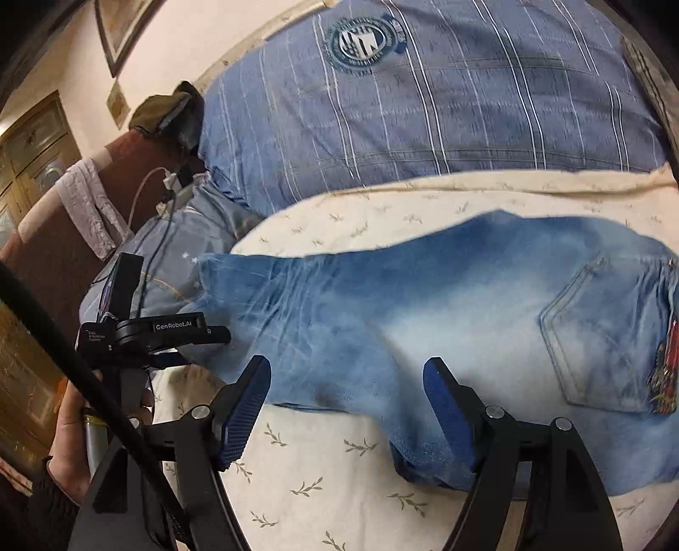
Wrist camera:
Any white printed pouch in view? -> no
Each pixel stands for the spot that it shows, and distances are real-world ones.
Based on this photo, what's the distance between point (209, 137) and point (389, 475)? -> 76.3cm
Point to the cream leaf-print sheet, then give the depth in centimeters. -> (305, 487), 14.7cm
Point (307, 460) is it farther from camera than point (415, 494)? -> yes
